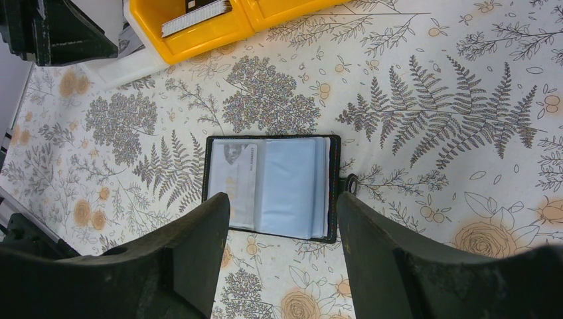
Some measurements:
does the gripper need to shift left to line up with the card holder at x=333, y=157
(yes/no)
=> No
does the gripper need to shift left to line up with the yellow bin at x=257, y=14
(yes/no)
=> Yes
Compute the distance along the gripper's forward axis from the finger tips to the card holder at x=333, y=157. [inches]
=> 3.9 inches
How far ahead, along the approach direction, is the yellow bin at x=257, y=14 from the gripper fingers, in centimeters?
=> 21.3 centimeters
